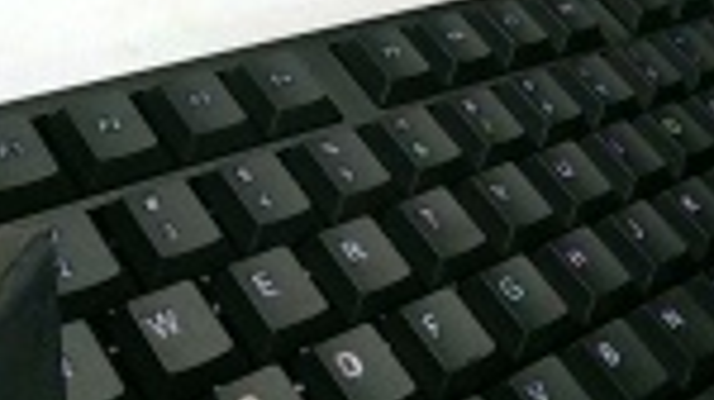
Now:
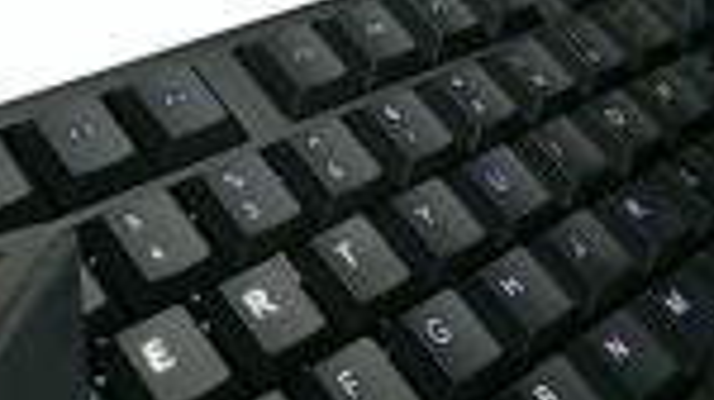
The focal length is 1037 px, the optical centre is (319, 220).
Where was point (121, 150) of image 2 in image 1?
[235, 116]
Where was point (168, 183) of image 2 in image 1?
[275, 148]
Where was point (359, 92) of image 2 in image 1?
[440, 89]
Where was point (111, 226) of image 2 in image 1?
[225, 178]
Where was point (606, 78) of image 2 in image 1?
[663, 94]
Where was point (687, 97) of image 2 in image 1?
out of view
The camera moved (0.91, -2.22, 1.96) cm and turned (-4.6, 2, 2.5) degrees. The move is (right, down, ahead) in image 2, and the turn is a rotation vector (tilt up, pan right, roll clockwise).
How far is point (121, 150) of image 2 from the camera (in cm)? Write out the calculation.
Match in image 1: (235, 116)
Lens distortion: small
Corrected for the turn = (235, 116) rotated by (4.6, -2, -2.5) degrees = (191, 35)
Parallax in y = 35 - 150 = -115 px
Pixels from centre = 35 - 220 = -185 px
Depth = (focal length * move down - pixels from centre * move ahead) / parallax = (1037 * (-2.22) - (-185) * 1.96) / (-115) = (-2302.14 - (-362.6)) / (-115) = -1939.54 / (-115) = 16.9 cm
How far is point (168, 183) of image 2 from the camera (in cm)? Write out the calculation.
Match in image 1: (275, 148)
Lens distortion: small
Corrected for the turn = (275, 148) rotated by (4.6, -2, -2.5) degrees = (233, 66)
Parallax in y = 66 - 183 = -117 px
Pixels from centre = 66 - 220 = -154 px
Depth = (focal length * move down - pixels from centre * move ahead) / parallax = (1037 * (-2.22) - (-154) * 1.96) / (-117) = (-2302.14 - (-301.84)) / (-117) = -2000.3 / (-117) = 17.1 cm
